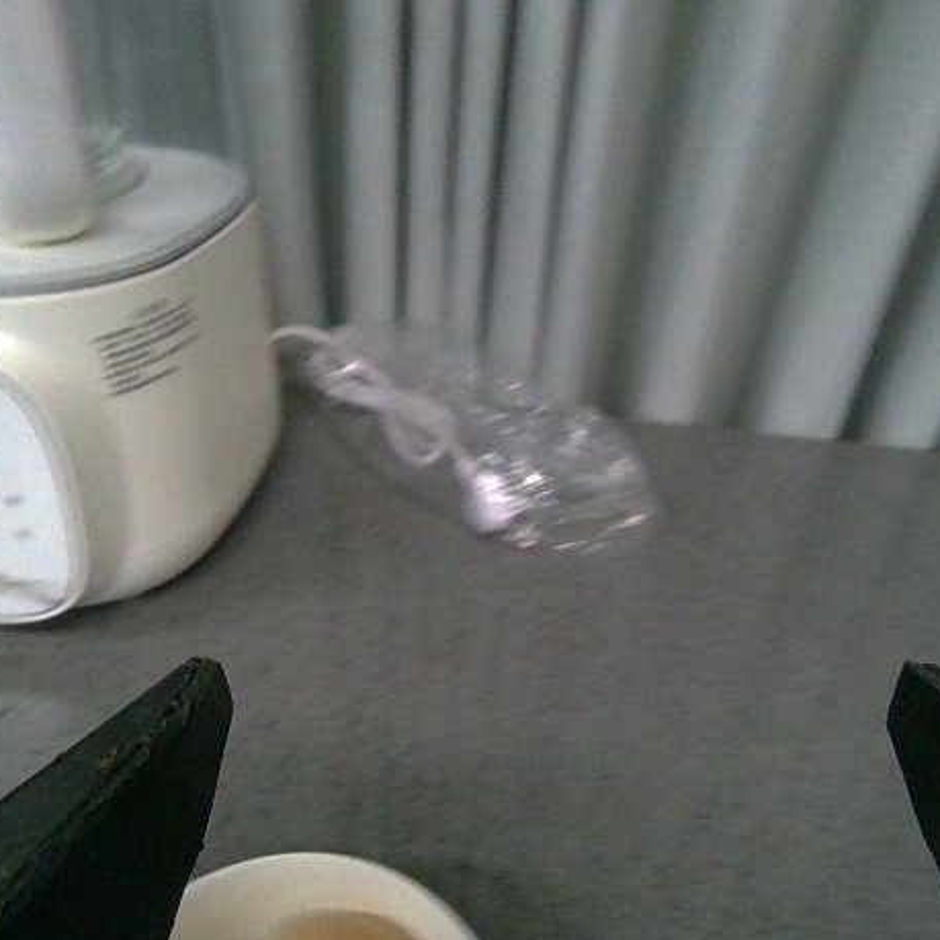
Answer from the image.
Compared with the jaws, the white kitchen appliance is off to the left.
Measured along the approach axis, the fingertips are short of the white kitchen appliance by nineteen centimetres.
